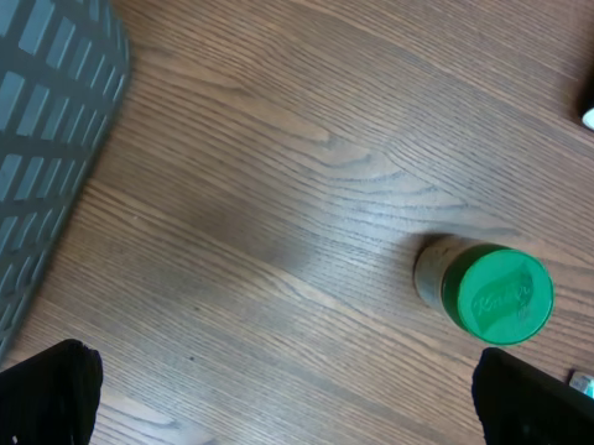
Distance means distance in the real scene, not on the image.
- straight-line distance the spot at 501,403 to the spot at 171,233: 29.5 cm
- the spot at 547,312 observed depth: 27.1 cm
- depth to the spot at 501,403: 8.6 cm
